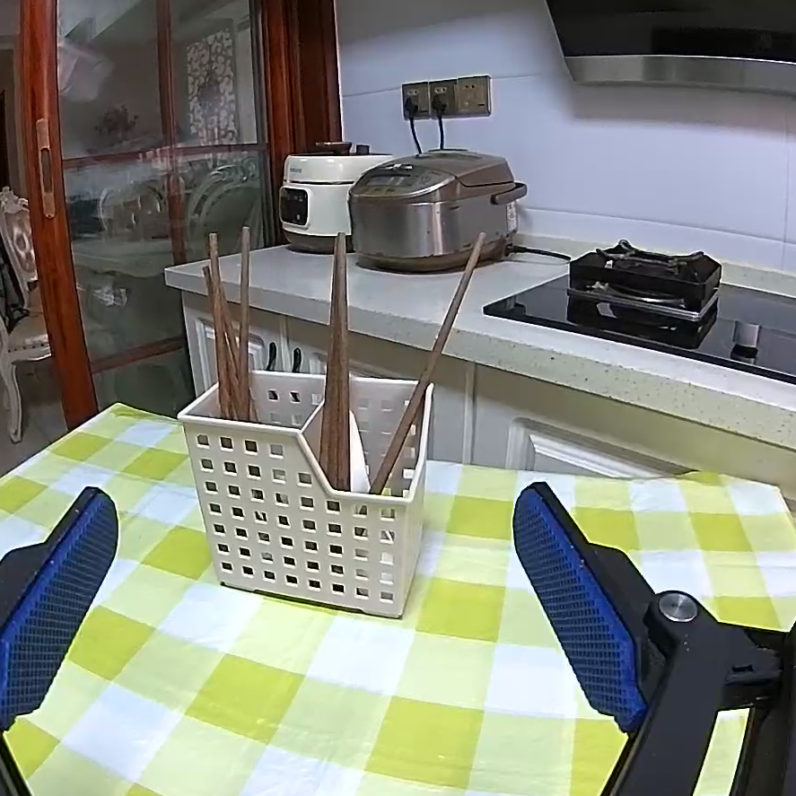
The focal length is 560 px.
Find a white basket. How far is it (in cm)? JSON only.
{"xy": [284, 533], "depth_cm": 34.9}
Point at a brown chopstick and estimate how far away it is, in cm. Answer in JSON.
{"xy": [414, 404], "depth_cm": 35.9}
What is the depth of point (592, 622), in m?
0.08
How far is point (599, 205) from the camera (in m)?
1.02
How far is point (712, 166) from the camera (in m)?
0.81
